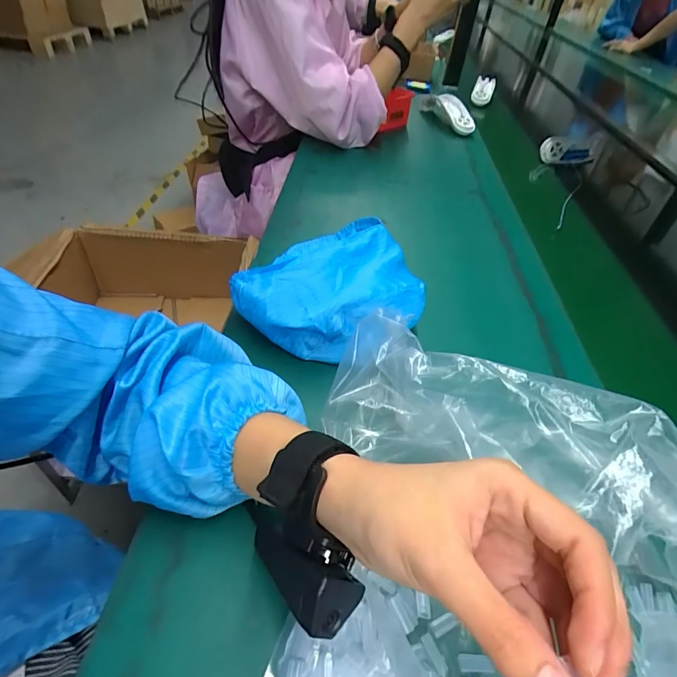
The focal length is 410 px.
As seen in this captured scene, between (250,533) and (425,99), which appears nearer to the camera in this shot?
(250,533)

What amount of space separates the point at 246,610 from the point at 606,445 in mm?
237

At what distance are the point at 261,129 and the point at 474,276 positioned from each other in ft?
1.999

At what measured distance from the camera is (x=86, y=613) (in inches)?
13.74

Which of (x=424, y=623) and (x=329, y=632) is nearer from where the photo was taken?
(x=329, y=632)

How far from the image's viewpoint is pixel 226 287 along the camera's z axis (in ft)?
2.588

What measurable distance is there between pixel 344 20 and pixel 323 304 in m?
0.893

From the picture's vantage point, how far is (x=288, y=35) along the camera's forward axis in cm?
68.9

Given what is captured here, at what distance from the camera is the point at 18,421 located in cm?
21.6

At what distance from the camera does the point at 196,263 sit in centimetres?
77.2

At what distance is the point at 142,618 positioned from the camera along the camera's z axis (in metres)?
0.244

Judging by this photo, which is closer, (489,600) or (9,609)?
(489,600)

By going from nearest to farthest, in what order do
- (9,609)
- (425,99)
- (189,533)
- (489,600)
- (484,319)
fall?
(489,600) < (189,533) < (9,609) < (484,319) < (425,99)

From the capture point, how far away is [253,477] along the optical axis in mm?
243

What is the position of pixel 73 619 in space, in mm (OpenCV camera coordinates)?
(-222, 236, 340)

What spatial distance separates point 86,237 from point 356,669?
77.2cm

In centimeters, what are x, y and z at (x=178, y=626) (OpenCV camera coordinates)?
(-9.6, 17.2, 24.3)

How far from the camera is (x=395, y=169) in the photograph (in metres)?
0.768

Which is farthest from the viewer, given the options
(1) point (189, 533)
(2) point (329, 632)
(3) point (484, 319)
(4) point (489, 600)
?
(3) point (484, 319)

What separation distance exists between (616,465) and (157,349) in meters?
0.292

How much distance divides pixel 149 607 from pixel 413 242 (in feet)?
2.011

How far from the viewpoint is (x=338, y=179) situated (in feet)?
2.325

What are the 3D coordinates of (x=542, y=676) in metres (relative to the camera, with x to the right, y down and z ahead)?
(0.066, 0.109, 0.131)
